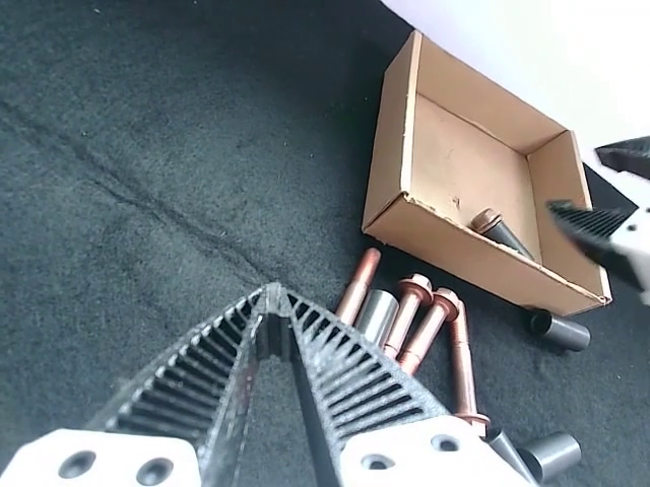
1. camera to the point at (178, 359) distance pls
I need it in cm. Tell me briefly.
That's 10.0 cm.
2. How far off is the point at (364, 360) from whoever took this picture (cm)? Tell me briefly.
Maybe 10.3 cm.
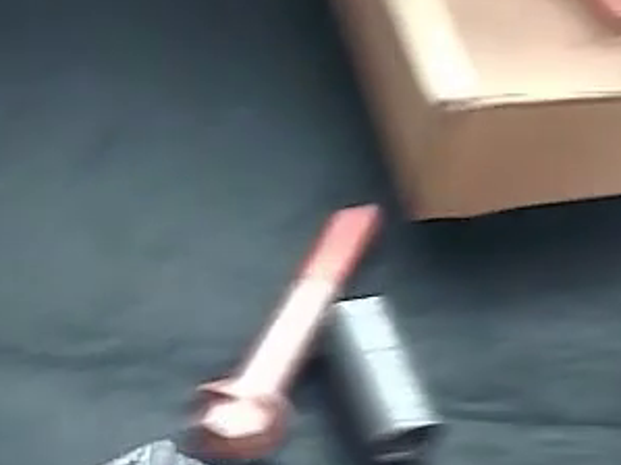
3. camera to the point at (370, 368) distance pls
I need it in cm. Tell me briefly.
That's 22.9 cm.
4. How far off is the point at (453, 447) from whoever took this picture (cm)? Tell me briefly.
Maybe 22.2 cm.
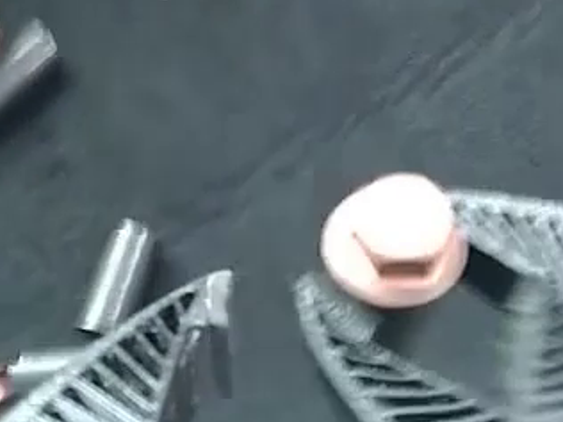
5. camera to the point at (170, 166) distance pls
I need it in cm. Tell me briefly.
That's 29.3 cm.
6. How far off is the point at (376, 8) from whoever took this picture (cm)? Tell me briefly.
Maybe 31.2 cm.
